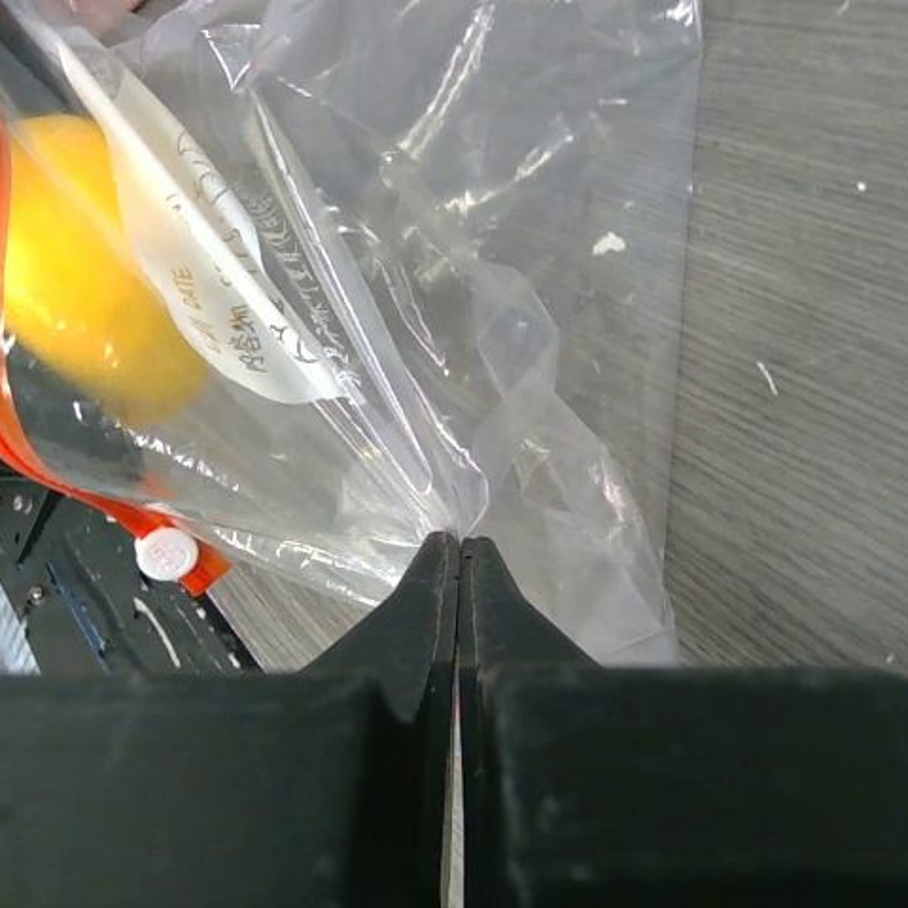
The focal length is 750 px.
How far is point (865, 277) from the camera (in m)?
0.18
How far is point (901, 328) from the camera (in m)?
0.17
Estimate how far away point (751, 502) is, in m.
0.18
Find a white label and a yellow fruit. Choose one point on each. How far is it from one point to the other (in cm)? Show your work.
White label: pixel (192, 235), depth ≈ 16.8 cm
Yellow fruit: pixel (84, 311), depth ≈ 16.5 cm
Offset in the image plane ≈ 2.9 cm
Depth offset = 16.8 − 16.5 = 0.3 cm
Straight-line distance = √(offset in the image plane² + depth offset²) = √(2.9² + 0.3²) = 2.9 cm
